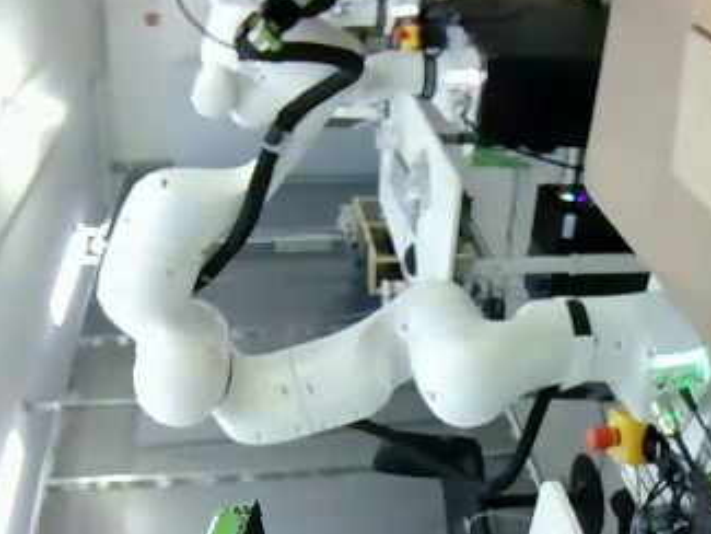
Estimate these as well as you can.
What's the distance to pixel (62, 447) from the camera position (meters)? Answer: 3.67 m
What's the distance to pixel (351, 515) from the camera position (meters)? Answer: 3.42 m
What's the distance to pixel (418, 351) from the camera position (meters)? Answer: 0.92 m
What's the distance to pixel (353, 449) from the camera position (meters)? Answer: 3.68 m
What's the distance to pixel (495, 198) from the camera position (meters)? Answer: 3.89 m
